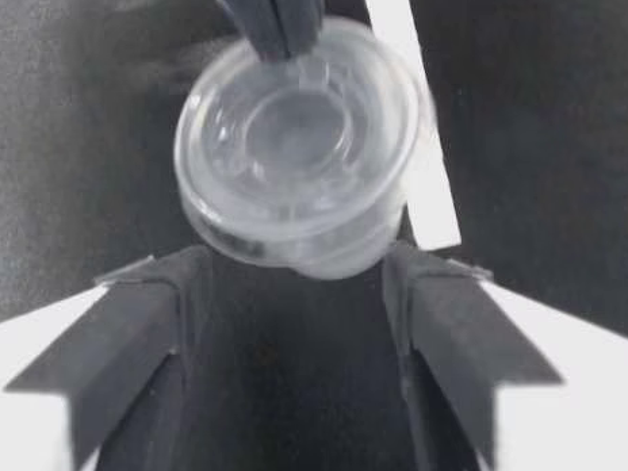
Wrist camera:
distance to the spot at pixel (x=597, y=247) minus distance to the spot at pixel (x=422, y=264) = 5.5 centimetres.
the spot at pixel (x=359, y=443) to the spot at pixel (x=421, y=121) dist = 6.5 centimetres.
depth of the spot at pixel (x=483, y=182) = 17.5 centimetres.
